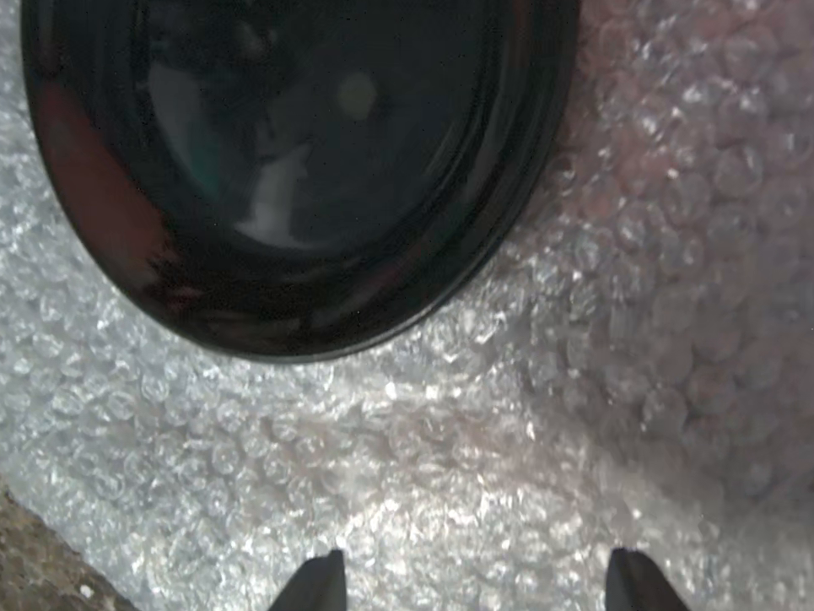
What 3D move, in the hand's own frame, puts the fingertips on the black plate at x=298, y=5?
4.1cm to the left, 7.9cm up, 8.2cm forward
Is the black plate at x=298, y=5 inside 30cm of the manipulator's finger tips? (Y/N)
Y
